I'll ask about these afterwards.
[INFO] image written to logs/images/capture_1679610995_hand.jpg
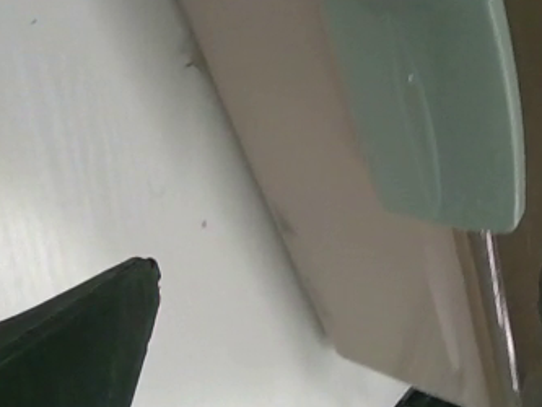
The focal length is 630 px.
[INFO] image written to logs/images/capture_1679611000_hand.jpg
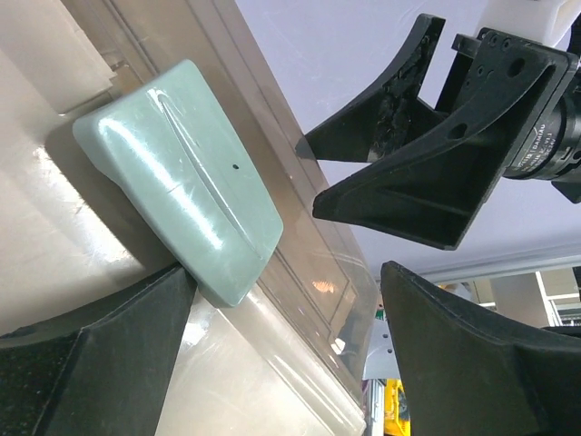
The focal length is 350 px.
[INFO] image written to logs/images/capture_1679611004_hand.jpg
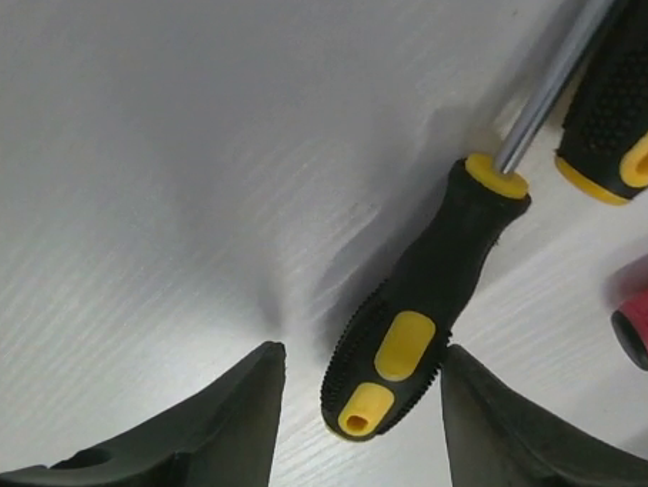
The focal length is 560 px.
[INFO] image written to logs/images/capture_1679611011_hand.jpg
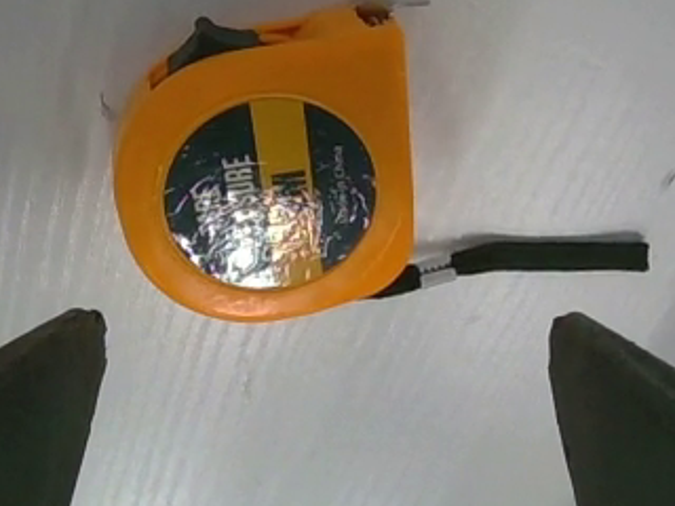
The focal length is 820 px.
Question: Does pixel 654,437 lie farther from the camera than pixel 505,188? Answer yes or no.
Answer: no

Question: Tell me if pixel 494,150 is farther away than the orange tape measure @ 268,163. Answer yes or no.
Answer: yes

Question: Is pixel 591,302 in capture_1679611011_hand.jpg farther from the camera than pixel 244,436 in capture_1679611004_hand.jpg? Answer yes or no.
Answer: yes

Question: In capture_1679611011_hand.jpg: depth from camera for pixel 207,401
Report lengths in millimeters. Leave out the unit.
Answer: 205

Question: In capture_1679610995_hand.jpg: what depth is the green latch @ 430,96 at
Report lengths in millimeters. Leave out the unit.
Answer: 192

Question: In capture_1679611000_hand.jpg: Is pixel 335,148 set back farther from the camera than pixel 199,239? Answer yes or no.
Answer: yes

